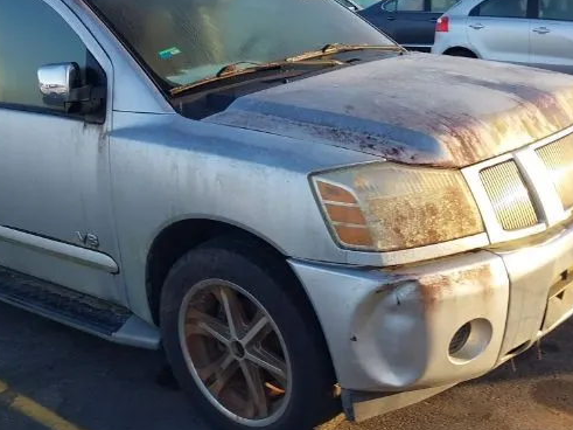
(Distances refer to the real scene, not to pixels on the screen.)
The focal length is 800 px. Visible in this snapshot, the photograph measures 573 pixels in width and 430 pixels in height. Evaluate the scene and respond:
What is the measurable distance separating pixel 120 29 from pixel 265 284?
4.53 ft

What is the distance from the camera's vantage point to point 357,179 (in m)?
2.64

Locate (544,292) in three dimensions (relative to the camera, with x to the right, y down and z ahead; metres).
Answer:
(0.90, 0.27, 2.87)

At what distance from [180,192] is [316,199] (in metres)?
0.62

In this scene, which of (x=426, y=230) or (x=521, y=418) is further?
(x=521, y=418)

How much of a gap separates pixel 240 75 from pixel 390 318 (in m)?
1.39

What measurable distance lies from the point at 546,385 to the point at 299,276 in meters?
1.52

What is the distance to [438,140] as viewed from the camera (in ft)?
9.05

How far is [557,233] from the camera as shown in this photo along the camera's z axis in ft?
9.66

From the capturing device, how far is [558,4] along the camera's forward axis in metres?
9.82

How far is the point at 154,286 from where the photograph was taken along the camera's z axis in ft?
10.9

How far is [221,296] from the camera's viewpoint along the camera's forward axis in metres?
3.02

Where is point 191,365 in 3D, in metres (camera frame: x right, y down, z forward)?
(-0.39, 0.61, 3.23)

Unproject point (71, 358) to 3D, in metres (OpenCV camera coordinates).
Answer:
(-1.11, 0.74, 4.05)

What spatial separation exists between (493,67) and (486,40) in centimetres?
685

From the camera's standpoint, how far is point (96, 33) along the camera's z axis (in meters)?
3.38

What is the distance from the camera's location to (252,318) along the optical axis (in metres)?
3.04

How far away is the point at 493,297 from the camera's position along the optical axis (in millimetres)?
2679

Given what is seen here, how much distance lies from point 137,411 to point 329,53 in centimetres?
192

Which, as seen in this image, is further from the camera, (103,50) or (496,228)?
(103,50)

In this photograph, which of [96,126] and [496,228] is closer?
[496,228]
